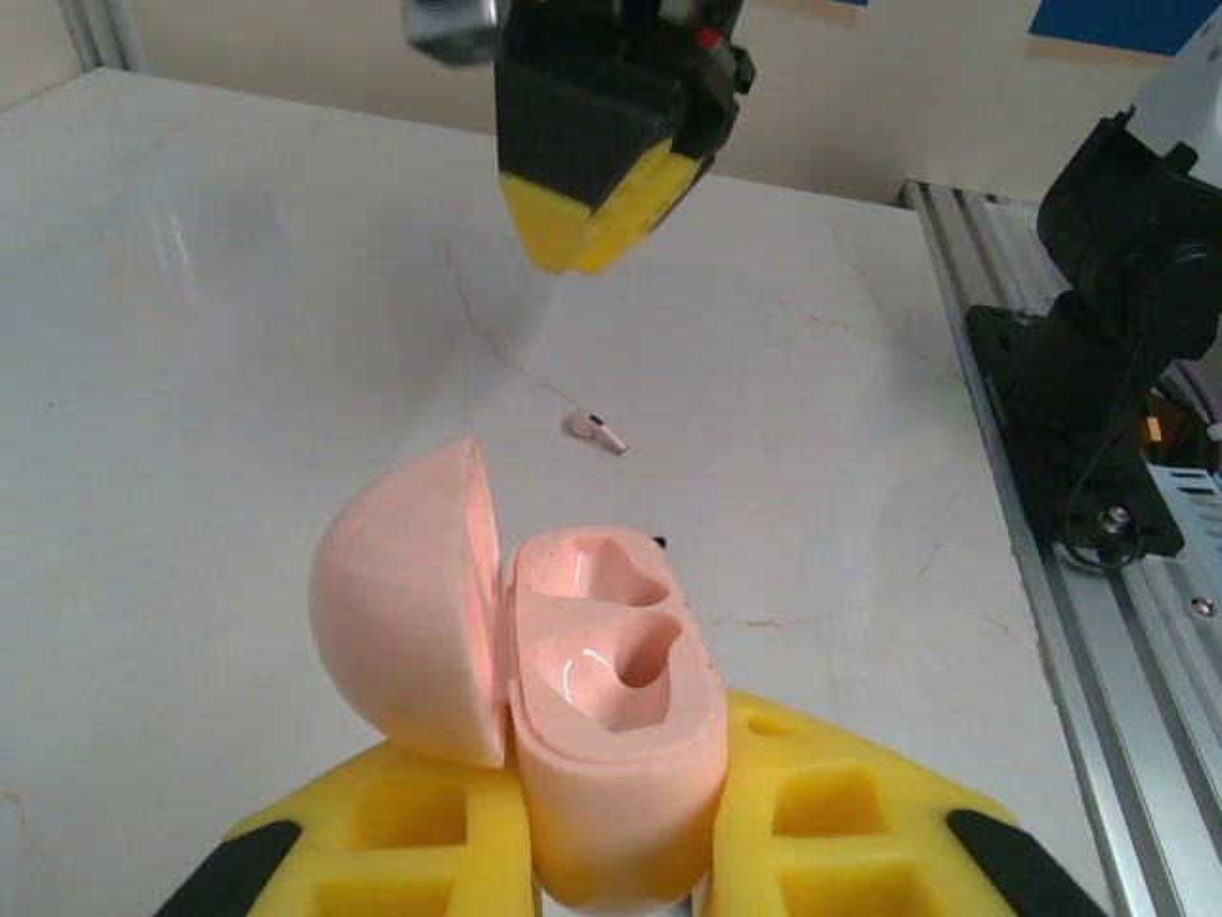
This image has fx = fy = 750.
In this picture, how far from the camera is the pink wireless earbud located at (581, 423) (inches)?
14.6 inches
